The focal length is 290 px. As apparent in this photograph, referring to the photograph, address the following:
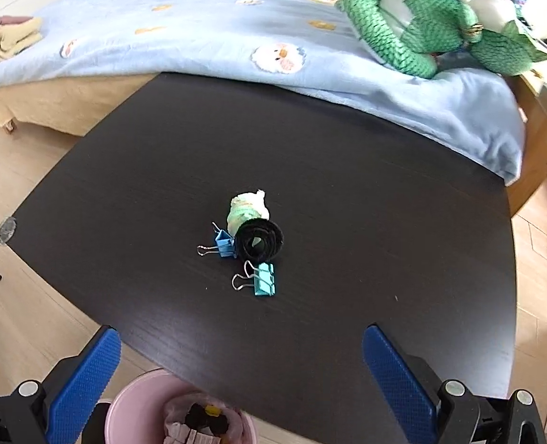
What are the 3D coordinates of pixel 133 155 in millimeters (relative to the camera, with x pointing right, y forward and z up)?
(-165, 316, 83)

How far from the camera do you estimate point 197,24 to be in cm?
51.7

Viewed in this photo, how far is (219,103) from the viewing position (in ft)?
1.243

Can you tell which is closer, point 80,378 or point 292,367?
point 80,378

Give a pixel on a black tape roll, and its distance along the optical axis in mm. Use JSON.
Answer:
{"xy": [259, 239], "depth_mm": 231}

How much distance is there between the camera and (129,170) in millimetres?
301

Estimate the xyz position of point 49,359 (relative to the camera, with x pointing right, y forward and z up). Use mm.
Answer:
(-530, 485, -325)

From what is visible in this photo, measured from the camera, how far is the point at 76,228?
253 mm

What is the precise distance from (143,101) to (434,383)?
0.468m

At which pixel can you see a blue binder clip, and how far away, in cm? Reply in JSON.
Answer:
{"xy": [221, 244], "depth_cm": 23.0}

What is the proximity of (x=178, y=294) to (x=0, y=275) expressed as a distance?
84.9 cm

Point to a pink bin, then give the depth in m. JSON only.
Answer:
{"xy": [183, 440], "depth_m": 0.394}

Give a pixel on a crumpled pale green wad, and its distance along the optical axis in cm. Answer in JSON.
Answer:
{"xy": [248, 210], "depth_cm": 23.4}

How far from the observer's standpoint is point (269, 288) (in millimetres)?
224

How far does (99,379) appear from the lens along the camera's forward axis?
3.06 inches

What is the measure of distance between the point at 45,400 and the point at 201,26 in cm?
65.8

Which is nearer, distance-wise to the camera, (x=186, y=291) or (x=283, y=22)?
(x=186, y=291)

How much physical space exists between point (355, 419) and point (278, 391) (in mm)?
63

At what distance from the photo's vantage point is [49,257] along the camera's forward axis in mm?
231

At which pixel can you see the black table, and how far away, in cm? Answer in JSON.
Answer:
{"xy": [334, 175], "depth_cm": 30.5}

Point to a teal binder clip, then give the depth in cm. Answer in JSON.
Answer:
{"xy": [264, 279], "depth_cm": 22.4}

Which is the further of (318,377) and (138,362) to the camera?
(138,362)

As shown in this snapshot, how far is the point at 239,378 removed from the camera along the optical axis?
0.614 ft
